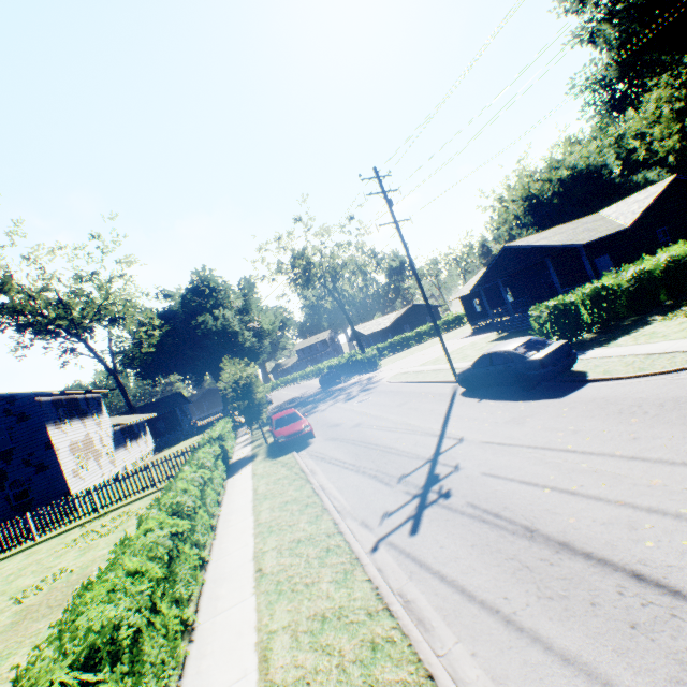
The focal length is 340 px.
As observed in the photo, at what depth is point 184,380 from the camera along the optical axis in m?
59.5

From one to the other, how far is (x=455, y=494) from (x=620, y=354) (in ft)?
29.5

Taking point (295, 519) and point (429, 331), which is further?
point (429, 331)

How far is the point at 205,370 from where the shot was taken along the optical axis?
2256 inches

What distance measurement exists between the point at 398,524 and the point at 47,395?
1060 inches

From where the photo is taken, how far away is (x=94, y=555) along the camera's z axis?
1256 centimetres

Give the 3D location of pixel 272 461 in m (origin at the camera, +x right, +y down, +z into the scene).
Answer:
(-3.31, 5.44, 15.91)

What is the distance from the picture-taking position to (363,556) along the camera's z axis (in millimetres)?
6297

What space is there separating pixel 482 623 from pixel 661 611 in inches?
73.6

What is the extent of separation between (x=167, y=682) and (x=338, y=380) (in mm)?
38935

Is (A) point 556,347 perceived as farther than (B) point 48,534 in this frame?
No

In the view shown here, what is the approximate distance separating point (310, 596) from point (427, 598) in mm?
2027

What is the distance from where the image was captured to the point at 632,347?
12242 mm

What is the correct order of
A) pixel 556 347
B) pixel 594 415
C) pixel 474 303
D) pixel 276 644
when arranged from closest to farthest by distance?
1. pixel 276 644
2. pixel 594 415
3. pixel 556 347
4. pixel 474 303

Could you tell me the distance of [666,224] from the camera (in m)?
24.3

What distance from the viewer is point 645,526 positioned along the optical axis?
4.72 meters

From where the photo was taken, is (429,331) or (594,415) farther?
(429,331)

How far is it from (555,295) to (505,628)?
1266 inches

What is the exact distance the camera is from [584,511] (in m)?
5.44

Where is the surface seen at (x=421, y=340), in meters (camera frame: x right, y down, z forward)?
(12.59, -0.43, 55.56)

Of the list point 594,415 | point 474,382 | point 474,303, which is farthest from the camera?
point 474,303

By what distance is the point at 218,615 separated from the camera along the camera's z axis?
6.22 meters

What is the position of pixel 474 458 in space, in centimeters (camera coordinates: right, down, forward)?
(330, 290, 863)
